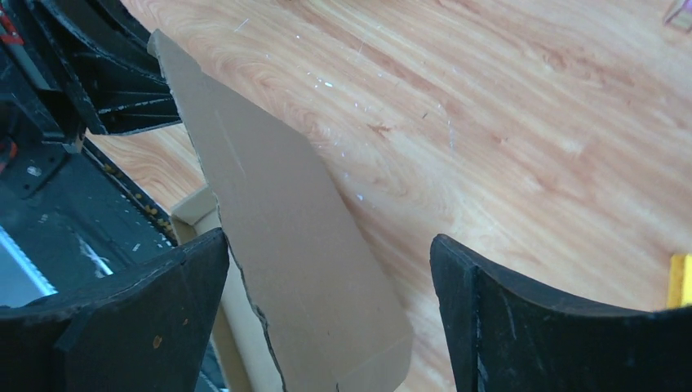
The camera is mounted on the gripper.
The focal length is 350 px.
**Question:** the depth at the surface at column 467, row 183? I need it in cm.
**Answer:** 33

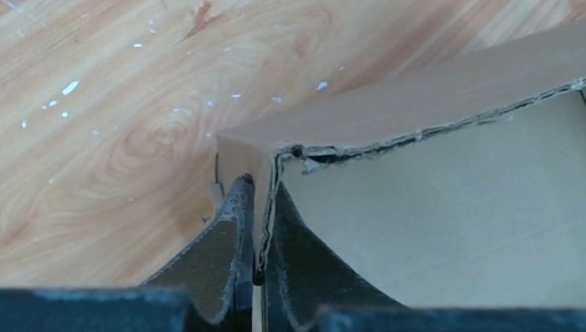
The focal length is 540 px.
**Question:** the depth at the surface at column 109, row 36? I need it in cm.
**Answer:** 25

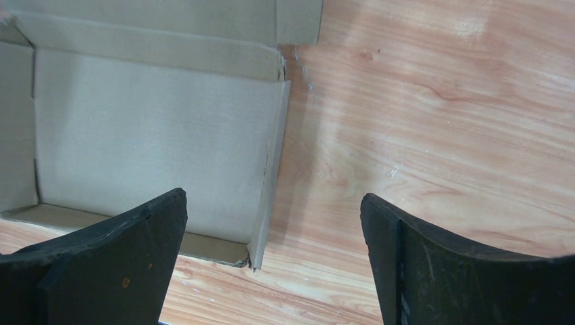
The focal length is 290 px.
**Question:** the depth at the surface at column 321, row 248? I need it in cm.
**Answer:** 23

